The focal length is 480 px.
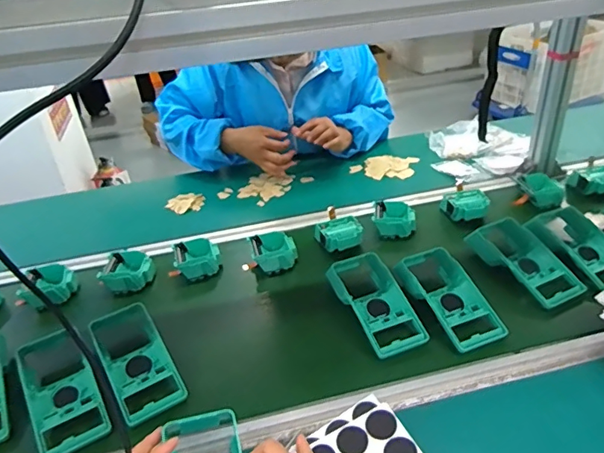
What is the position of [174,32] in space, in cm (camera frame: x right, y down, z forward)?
(-9.4, -14.2, 35.5)

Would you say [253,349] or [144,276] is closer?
[253,349]

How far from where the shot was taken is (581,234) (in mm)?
839

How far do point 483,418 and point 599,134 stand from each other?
1.007 m

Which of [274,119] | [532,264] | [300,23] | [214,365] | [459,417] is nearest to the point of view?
[300,23]

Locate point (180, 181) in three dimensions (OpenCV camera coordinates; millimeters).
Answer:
(-299, -112, 1191)

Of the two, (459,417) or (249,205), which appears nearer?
(459,417)

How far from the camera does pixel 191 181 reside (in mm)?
1186

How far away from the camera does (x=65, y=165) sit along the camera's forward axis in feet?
6.198

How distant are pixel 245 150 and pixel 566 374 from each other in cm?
77.6

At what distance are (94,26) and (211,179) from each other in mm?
853

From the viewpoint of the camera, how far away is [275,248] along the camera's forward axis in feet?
2.862

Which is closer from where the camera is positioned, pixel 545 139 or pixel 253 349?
pixel 253 349

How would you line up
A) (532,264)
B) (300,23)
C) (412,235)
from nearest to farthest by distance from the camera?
(300,23) → (532,264) → (412,235)

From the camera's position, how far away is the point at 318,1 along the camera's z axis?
365mm

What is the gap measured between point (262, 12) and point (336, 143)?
71.3 cm

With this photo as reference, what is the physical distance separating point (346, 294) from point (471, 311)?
0.607ft

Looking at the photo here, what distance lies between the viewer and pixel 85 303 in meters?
0.823

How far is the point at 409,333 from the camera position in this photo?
27.24 inches

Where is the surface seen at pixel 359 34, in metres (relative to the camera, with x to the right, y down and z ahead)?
(0.045, -0.153, 0.385)

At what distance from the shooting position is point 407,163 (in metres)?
1.157

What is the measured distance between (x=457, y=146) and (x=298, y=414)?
83.5 cm

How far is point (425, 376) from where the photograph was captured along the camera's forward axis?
25.19 inches
